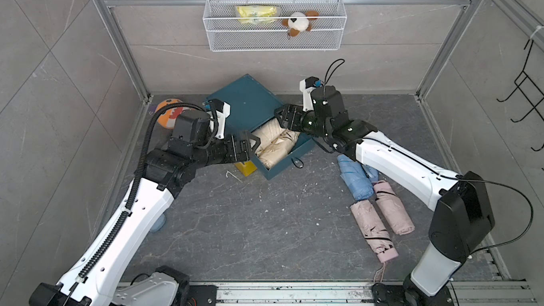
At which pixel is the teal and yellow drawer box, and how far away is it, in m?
(251, 104), 0.894 m
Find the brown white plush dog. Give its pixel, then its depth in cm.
(298, 22), 87.0 cm
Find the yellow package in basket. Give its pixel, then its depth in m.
(246, 13), 0.854 m
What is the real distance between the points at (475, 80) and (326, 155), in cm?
54.9
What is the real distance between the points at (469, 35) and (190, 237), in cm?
113.0
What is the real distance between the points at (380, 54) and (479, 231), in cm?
77.4
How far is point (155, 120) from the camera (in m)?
0.56
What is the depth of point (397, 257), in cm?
80.9
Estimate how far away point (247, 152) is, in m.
0.63
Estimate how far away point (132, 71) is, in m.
1.14
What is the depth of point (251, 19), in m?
0.89
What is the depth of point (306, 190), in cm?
95.7
